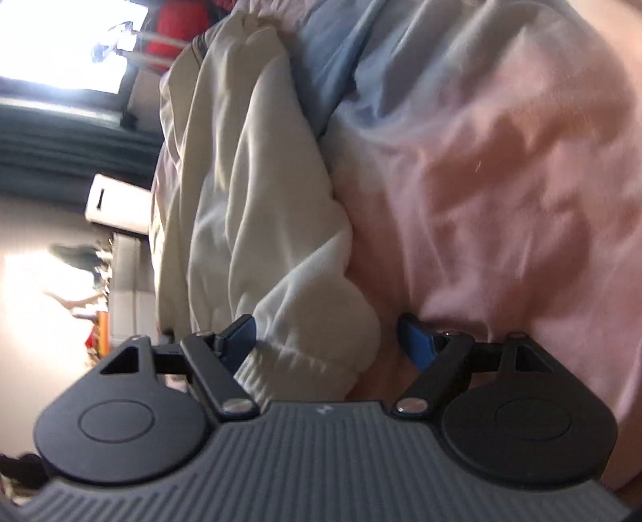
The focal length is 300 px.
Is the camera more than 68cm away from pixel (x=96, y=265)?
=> Yes
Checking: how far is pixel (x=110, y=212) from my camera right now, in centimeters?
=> Pixel (x=110, y=212) sits about 118.9cm away.
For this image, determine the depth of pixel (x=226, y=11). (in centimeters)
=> It's about 94.9cm away.
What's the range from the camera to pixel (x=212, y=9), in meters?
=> Its depth is about 0.898m.
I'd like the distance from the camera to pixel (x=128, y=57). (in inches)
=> Roughly 30.3in.
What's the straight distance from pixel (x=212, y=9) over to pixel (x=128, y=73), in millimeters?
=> I'd say 736mm.
